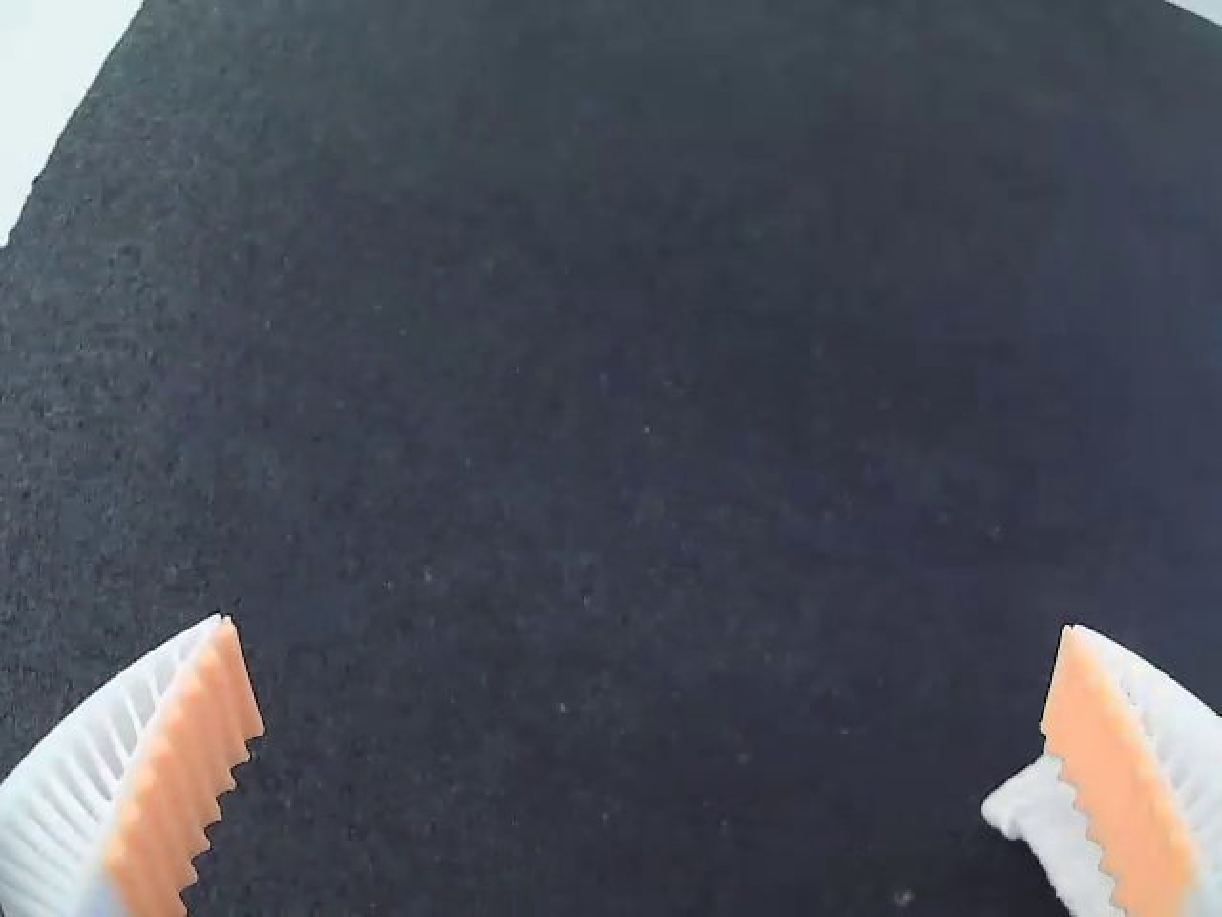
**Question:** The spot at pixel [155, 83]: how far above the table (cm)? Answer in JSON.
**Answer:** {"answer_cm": 0.0}

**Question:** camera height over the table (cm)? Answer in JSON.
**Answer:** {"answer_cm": 23.9}

